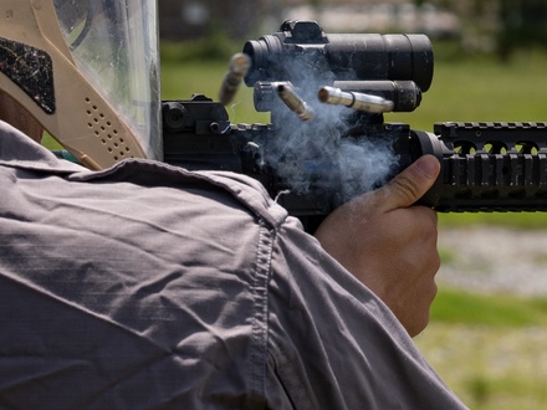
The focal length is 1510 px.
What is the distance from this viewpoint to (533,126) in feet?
9.64

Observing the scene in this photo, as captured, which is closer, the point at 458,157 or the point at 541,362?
the point at 458,157

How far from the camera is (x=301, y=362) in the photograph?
1658mm

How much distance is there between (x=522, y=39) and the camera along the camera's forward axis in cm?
4966

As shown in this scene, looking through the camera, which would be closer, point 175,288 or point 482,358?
point 175,288

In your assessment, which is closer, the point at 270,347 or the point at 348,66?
the point at 270,347

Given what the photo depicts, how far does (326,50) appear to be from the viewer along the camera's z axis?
8.25 ft

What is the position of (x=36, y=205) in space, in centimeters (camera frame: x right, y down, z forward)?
(-26, 0, 166)

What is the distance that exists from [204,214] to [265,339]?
163 mm

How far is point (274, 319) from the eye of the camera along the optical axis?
1.65 meters

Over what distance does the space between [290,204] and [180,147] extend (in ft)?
0.70

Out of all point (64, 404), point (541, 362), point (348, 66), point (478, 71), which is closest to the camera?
point (64, 404)

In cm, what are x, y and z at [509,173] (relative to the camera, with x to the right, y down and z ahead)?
(45, -6, 286)

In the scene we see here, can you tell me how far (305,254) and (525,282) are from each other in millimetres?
9878

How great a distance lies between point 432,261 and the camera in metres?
2.38

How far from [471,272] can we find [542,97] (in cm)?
1672

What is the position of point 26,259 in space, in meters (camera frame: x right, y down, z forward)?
(-0.26, 0.06, 1.62)

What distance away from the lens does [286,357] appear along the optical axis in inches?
64.9

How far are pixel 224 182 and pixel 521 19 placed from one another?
51.0 m

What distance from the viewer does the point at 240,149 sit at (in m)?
2.63

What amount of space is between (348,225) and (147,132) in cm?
36

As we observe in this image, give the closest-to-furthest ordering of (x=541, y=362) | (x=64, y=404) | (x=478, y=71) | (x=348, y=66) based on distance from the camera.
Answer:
(x=64, y=404)
(x=348, y=66)
(x=541, y=362)
(x=478, y=71)

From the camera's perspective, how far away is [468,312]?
996 cm
